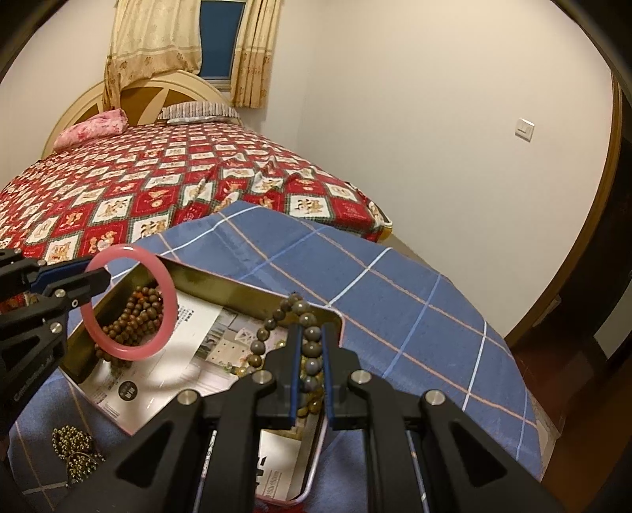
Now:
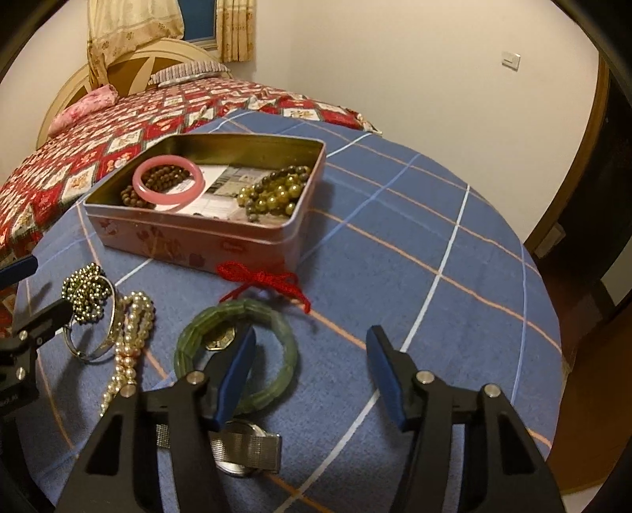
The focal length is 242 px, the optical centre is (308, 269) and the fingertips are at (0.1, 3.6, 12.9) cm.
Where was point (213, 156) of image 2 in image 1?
[205, 284]
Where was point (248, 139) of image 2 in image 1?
[244, 287]
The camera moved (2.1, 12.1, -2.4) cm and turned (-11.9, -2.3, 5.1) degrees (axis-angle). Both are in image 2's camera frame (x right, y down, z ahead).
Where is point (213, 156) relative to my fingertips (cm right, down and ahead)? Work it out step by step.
Match in image 1: (205, 284)
Lens distortion: too large to triangulate
Depth by eye ~ 25.4 cm
Right of the camera ~ -11.5 cm
Down from the camera ~ -13.6 cm
Offset = (right, down, depth) - fingertips = (-11.5, -13.6, 25.4) - (0.1, 3.6, 12.9) = (-11.6, -17.2, 12.5) cm
Between the fingers? no
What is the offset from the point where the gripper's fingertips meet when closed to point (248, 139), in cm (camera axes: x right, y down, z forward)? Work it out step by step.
Match in image 1: (244, 287)
Lens distortion: too large to triangulate
Depth by eye ~ 23.1 cm
Right of the camera ~ -6.5 cm
Down from the camera ~ -14.2 cm
Offset = (right, down, depth) - fingertips = (-6.5, -14.2, 23.1) - (0.1, 3.6, 12.9) = (-6.6, -17.8, 10.2) cm
Between the fingers? no
